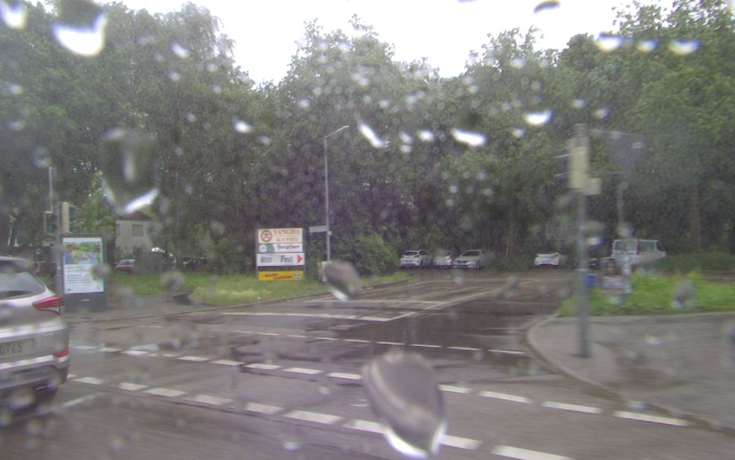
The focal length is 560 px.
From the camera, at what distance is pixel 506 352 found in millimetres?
9093

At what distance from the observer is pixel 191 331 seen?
11899mm

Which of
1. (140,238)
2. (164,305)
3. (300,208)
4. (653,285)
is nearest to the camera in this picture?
(653,285)

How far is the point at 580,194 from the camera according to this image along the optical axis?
8.55 m

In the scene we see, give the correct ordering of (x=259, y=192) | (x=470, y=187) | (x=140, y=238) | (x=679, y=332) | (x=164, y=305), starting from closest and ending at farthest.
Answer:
(x=679, y=332)
(x=164, y=305)
(x=259, y=192)
(x=470, y=187)
(x=140, y=238)

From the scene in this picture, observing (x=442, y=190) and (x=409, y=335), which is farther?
(x=442, y=190)

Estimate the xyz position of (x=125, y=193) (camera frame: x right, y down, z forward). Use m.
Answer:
(-22.66, -3.28, 50.74)

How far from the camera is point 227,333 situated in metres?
11.5

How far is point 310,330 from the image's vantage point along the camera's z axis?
11848mm

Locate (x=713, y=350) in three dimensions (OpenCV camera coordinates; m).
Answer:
(5.23, 1.77, 8.74)

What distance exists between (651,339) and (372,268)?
2173cm

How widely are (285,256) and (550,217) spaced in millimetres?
26931

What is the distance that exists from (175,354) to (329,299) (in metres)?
11.1

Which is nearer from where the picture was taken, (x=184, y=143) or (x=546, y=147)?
(x=184, y=143)

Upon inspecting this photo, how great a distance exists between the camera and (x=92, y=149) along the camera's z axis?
28.1m

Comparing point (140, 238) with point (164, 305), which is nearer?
point (164, 305)

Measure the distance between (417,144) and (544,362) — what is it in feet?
113

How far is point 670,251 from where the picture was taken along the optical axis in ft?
141

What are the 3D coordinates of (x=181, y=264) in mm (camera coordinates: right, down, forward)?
(-13325, 2350, 38841)

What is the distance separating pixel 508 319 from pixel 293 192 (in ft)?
75.7

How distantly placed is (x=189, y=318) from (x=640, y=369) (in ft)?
36.1

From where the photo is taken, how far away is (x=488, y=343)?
10.1 m

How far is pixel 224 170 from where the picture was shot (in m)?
41.7
